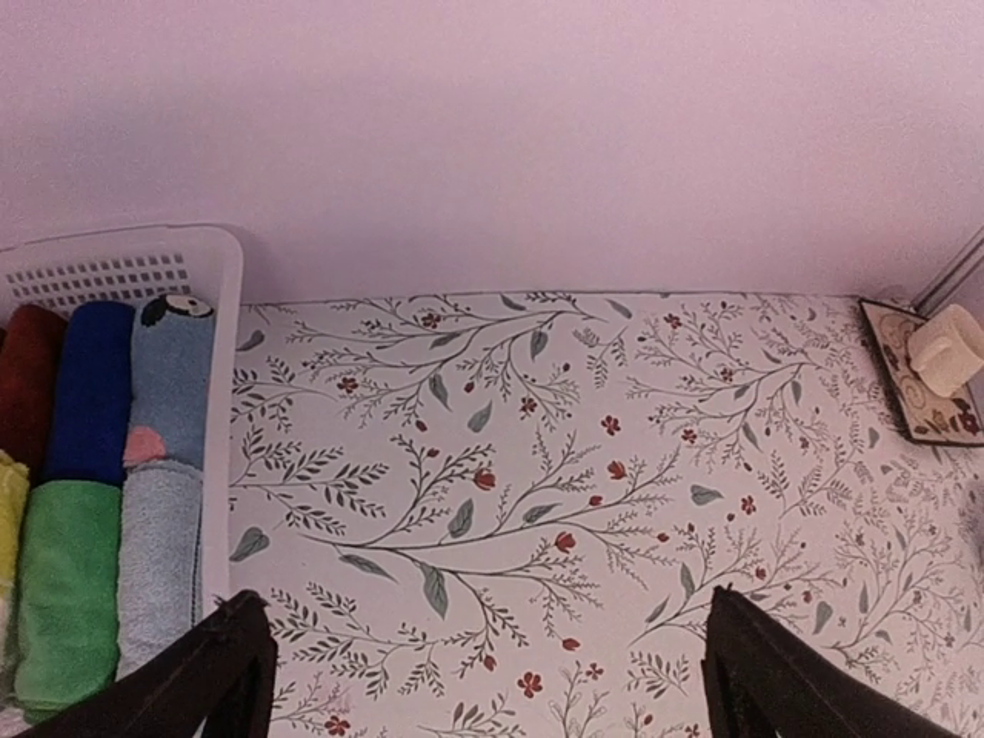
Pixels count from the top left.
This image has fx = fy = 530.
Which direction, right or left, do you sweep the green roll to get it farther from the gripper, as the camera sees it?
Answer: Left
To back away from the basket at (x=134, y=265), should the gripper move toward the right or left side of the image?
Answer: Right
